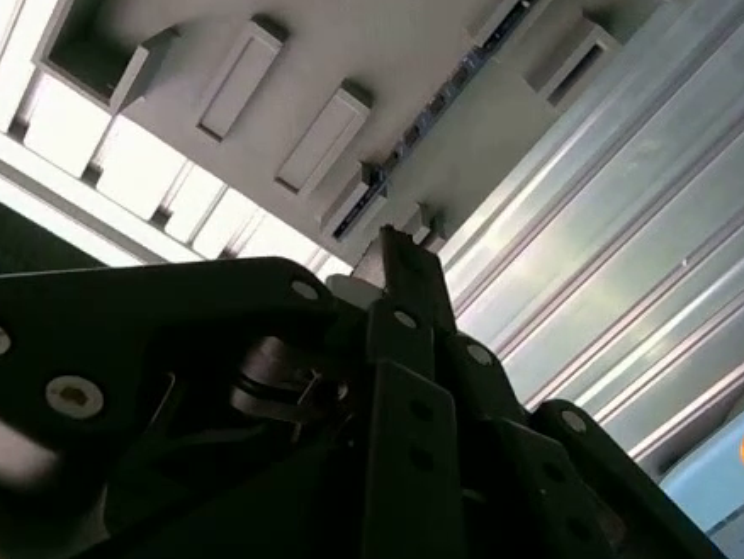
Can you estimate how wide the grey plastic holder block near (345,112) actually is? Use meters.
0.019 m
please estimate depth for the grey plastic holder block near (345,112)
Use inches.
11.8 in
